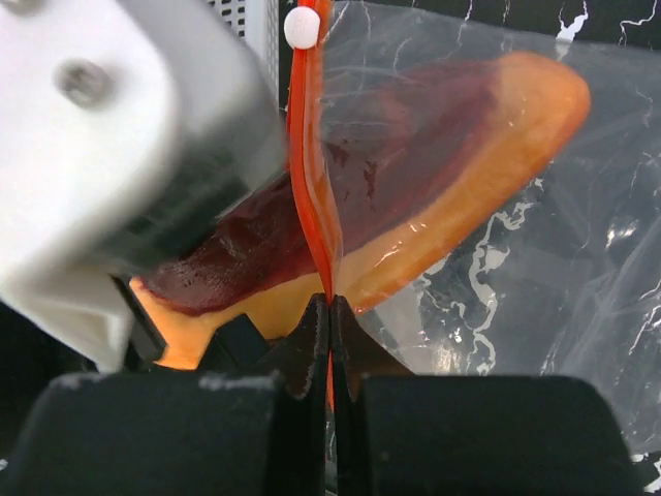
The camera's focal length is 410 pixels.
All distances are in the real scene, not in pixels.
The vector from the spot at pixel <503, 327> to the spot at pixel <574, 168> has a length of 12 centimetres.
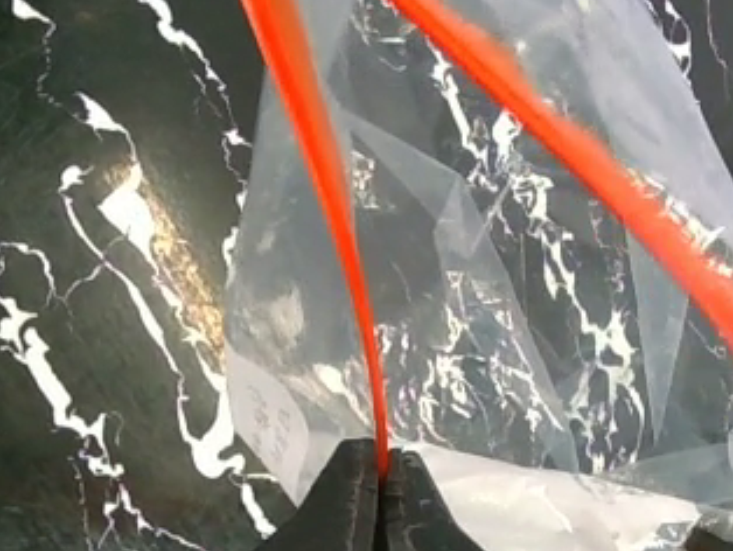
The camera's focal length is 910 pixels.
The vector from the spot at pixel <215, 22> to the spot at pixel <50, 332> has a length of 11 centimetres.
